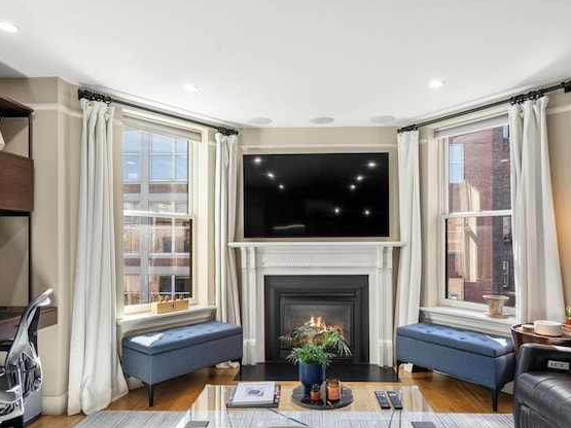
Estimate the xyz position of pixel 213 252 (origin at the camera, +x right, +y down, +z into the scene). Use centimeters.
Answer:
(-77, 41, 443)

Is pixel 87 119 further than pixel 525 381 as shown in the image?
Yes

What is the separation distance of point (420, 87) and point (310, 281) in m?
2.20

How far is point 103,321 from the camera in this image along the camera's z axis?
11.1ft

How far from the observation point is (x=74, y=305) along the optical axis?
10.7 feet

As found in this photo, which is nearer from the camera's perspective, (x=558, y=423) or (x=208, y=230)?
(x=558, y=423)

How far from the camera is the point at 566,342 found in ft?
9.18

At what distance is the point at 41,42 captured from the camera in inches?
104

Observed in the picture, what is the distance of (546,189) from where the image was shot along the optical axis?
3214 mm

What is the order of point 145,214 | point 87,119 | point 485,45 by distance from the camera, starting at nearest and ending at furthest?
point 485,45
point 87,119
point 145,214

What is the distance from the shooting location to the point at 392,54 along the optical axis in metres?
2.77

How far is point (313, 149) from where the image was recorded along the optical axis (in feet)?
15.0

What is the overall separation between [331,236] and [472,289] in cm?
149

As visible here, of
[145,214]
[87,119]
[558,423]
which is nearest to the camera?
[558,423]

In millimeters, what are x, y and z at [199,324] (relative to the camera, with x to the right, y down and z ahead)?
(-849, 1087, 4090)

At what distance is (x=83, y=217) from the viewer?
10.9 ft

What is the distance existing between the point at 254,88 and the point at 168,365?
238cm

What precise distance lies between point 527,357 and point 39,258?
11.5 feet

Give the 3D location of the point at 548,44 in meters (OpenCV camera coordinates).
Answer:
(1.69, -1.08, 2.63)

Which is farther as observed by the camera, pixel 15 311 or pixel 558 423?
pixel 15 311

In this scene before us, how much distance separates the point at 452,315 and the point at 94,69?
3712mm

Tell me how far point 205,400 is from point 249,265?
6.23 ft

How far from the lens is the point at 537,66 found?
9.75 feet
